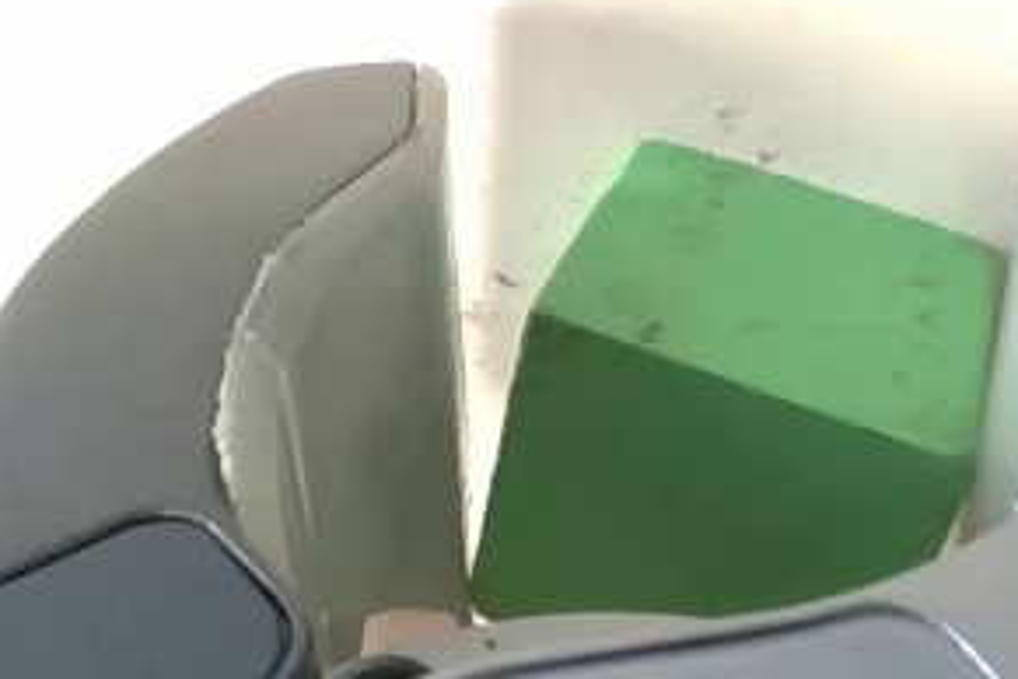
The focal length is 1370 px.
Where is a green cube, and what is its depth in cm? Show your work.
Location: (750, 379)
Endpoints: (520, 367), (975, 461)
Span in pixels = √((975 - 520)² + (461 - 367)²) = 465 px
Real span ≈ 3.9 cm
Depth = focal length × real span / span in pixels = 1370 × 3.9 / 465 = 11.5 cm
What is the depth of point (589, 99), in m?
0.156
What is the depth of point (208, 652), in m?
0.067
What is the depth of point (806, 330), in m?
0.121
